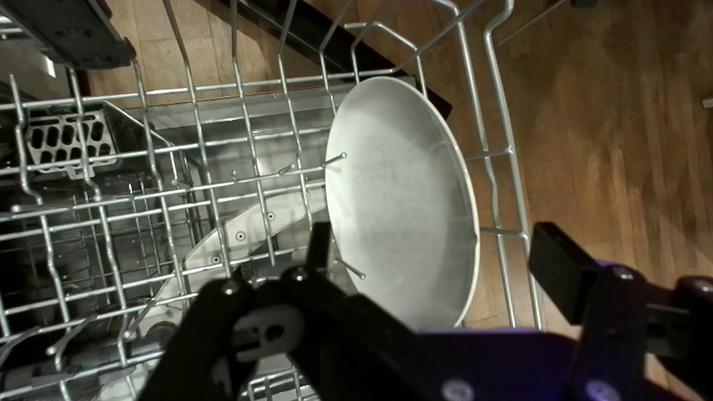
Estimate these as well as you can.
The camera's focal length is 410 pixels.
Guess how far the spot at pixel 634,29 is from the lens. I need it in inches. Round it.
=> 49 in or so.
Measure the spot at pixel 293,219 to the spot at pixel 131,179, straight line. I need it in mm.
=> Just about 368 mm.
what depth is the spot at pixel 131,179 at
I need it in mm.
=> The camera is 634 mm from the spot at pixel 131,179.
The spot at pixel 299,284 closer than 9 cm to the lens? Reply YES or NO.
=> NO.
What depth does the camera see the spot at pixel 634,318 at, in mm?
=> I'd say 91 mm.
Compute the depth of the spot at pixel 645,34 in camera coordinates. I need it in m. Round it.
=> That's 1.26 m.
